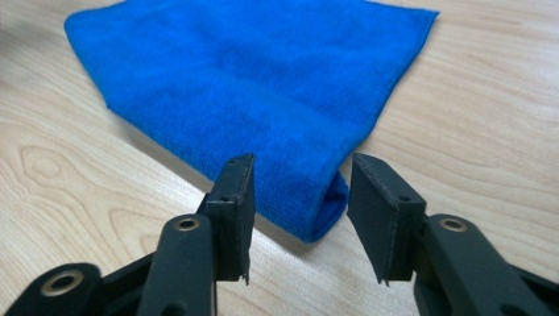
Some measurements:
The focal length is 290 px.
Query: From the camera, how far is pixel <364, 115>? Tell me briefly.
Result: Pixel <364, 115> sits 18.0 cm from the camera.
Query: What's the distance to pixel <260, 100> from the camera position? Tell me briefly.
Result: The range from the camera to pixel <260, 100> is 18.6 cm.
Query: If you measured straight from pixel <260, 100> to pixel <177, 96> with a ruler, what would you get? Tell me briefly.
Result: A straight line from pixel <260, 100> to pixel <177, 96> would be 5.7 cm long.
Query: pixel <350, 80> further than 8.3 cm from cam
Result: Yes
Query: pixel <177, 96> or pixel <542, 191> nearer to camera
Tell me briefly.
Result: Depth-wise, of pixel <177, 96> and pixel <542, 191>, the nearer is pixel <542, 191>.
